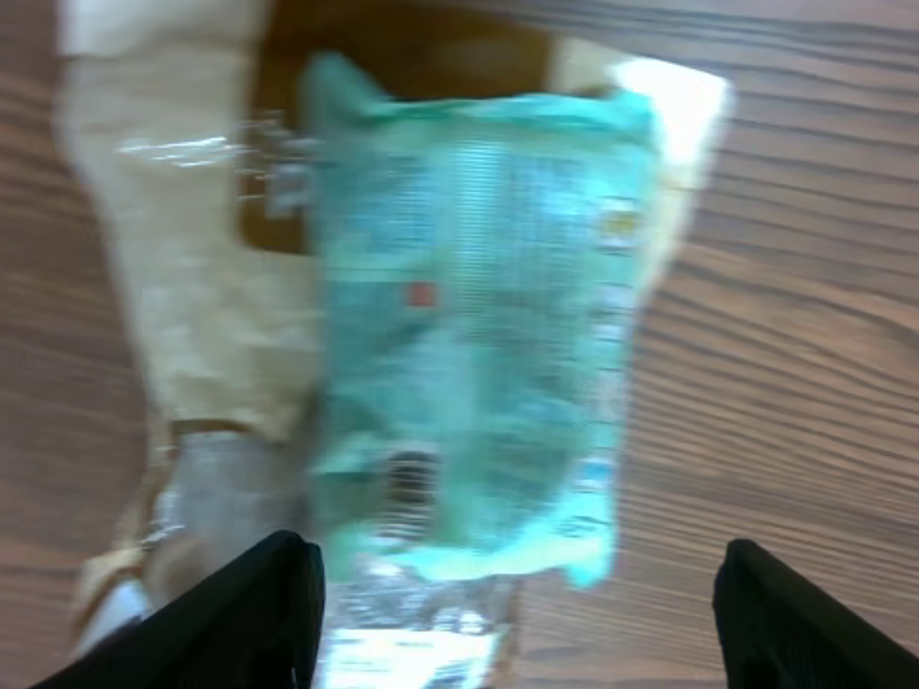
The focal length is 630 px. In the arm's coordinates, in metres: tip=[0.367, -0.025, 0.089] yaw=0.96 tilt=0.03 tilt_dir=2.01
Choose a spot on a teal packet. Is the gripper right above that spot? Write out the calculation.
Teal packet: pixel (478, 208)
Where the gripper would land: (506, 399)
Gap right in the picture ≈ -0.006 m
Gap up in the picture ≈ 0.042 m
Picture right, in the arm's axes = (cos(yaw), sin(yaw)) = (cos(0.96), sin(0.96)) = (0.574, 0.819)
Picture up, in the arm's axes = (-sin(yaw), cos(yaw)) = (-0.819, 0.574)
Move = gap right × picture right + gap up × picture up = -0.006 × (0.574, 0.819) + 0.042 × (-0.819, 0.574) = (-0.038, 0.019) m
New position = tip + move = (0.367, -0.025) + (-0.038, 0.019) = (0.329, -0.006) m
Length of the move = √((-0.038)² + 0.019²) = 0.042 m
Lined up (within 0.02 m)? 0.042 ≥ 0.02, so no
